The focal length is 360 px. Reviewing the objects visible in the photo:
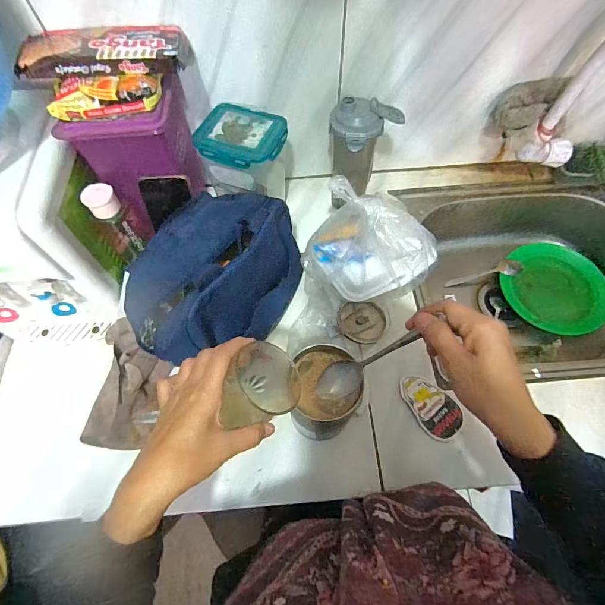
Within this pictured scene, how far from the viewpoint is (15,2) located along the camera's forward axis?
458 mm

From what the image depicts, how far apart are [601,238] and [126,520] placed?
93.0 cm

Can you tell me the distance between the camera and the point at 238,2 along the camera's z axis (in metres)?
0.479

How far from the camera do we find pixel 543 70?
0.583 m

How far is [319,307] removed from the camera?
607mm

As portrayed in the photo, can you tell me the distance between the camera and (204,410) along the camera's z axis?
296mm

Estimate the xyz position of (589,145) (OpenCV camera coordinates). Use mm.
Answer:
(566, -308, 713)

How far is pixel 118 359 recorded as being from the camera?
551mm

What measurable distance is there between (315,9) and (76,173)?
0.404 m

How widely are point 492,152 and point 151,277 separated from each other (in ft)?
2.247

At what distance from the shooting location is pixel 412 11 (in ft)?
1.647

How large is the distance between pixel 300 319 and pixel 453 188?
43.2 cm

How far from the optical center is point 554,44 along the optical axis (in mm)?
552

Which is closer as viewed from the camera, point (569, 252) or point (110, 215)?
point (110, 215)

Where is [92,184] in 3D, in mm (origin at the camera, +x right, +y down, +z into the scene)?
(-303, -170, 521)

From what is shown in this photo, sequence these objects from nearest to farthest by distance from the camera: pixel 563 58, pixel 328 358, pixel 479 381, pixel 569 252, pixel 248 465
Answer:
1. pixel 479 381
2. pixel 328 358
3. pixel 248 465
4. pixel 563 58
5. pixel 569 252

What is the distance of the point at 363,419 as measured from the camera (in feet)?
1.739

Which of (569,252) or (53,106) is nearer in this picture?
(53,106)

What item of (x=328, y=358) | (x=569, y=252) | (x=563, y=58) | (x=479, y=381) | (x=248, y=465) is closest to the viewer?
(x=479, y=381)

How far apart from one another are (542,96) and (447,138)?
0.154 meters

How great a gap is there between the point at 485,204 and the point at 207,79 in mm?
588

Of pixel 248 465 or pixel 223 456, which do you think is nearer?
pixel 223 456

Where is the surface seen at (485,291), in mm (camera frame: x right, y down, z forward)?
(397, -24, 787)
